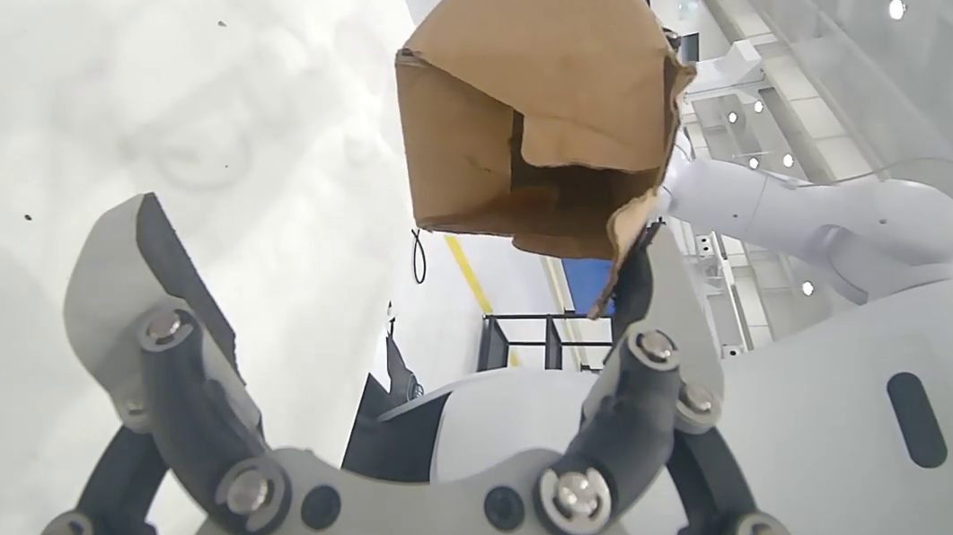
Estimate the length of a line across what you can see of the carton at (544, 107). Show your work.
Physical size ≈ 8.6 cm
Endpoints: (395, 71), (674, 139)
Apparent size = √((674 − 395)² + (139 − 71)²) = 287 px
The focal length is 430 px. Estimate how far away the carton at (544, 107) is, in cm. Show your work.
Distance = focal length × physical size / apparent size = 430 × 8.6 / 287 = 12.9 cm
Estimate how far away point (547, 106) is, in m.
0.127
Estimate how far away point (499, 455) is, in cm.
47.9
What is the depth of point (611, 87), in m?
0.123
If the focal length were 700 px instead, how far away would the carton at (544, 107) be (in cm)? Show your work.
Distance = focal length × physical size / apparent size = 700 × 8.6 / 287 = 21.0 cm
